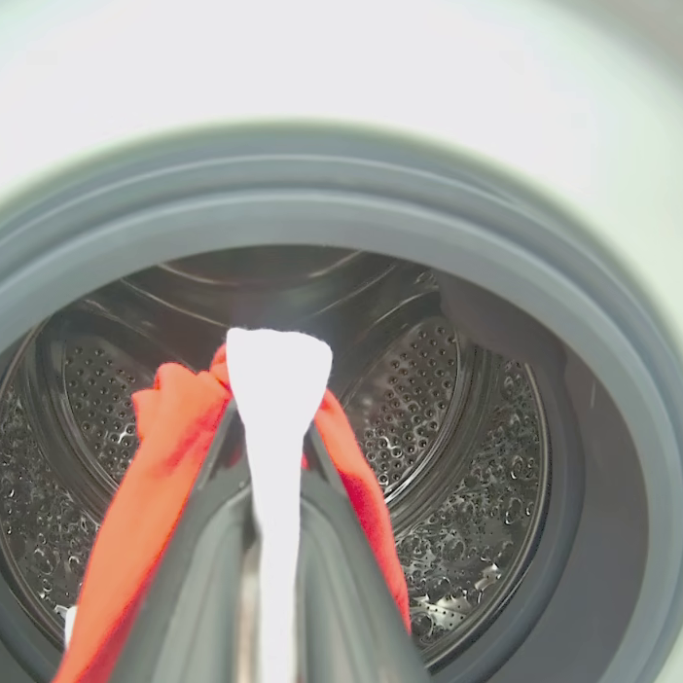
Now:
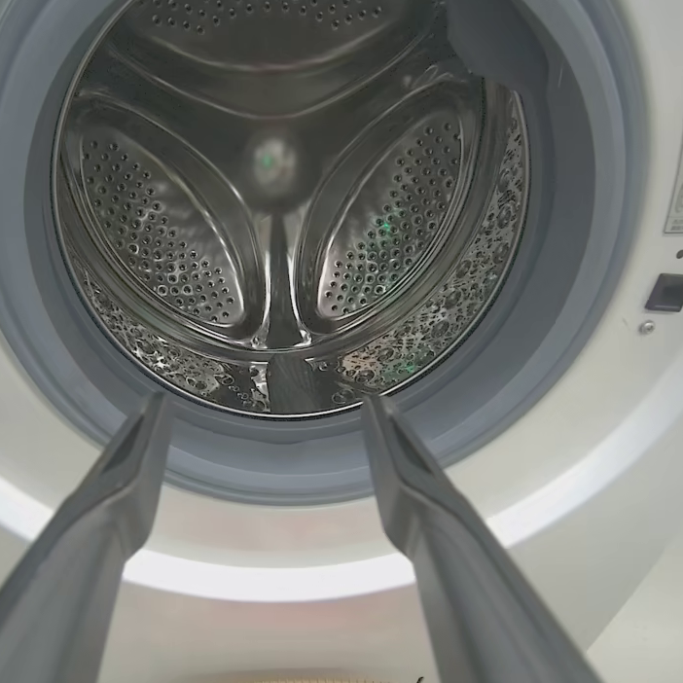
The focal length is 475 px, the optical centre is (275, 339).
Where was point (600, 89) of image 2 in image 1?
[646, 407]
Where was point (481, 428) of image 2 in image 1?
out of view
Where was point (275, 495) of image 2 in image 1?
out of view
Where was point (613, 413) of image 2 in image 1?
out of view
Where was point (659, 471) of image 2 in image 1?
out of view
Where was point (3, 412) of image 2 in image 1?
out of view
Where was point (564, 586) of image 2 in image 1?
out of view
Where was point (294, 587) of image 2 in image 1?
out of view
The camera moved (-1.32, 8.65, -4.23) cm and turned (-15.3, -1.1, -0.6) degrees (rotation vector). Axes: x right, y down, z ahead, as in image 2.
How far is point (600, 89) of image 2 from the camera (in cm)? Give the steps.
In image 1: (646, 407)
Lens distortion: too large to triangulate
Estimated depth ≈ 18.8 cm
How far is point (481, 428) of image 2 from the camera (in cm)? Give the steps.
In image 1: out of view, so can't triangulate
Estimated depth ≈ 28.1 cm
